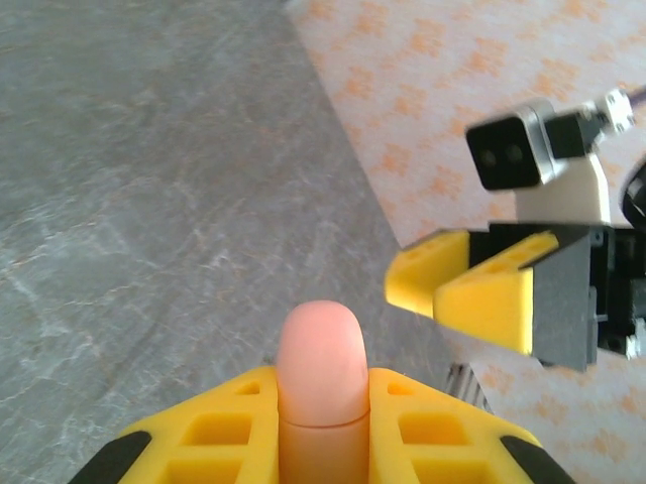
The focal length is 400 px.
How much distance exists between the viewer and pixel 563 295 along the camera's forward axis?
160mm

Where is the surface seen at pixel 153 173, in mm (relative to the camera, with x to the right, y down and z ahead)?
(-136, -57, 328)

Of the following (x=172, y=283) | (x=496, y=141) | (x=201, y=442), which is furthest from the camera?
(x=172, y=283)

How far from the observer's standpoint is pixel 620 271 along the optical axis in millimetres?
180

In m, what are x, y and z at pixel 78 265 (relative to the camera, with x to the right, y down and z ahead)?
(-0.158, 0.015, 0.260)

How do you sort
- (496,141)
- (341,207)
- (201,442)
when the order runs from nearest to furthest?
(201,442) < (496,141) < (341,207)

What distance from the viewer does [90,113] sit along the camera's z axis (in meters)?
0.30

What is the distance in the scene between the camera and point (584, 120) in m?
0.19

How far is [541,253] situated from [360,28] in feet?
1.92

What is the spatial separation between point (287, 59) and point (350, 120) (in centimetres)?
16.6

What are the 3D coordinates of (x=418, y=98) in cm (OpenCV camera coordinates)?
(15.7, -22.7, 62.2)

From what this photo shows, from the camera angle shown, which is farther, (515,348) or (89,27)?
(89,27)

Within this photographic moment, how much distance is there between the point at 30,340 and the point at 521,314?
257 mm

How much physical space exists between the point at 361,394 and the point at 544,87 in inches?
23.57

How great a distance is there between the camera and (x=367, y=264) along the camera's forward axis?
0.55 meters

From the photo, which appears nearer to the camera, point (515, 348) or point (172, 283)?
point (515, 348)

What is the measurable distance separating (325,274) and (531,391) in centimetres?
46.8

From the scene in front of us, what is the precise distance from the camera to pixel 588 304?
17.1 centimetres

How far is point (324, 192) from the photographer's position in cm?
52.6

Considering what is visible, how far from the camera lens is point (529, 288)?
0.15m

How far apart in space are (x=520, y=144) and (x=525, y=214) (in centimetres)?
5.0

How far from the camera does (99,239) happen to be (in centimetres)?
27.6

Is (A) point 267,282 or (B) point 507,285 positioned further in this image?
(A) point 267,282
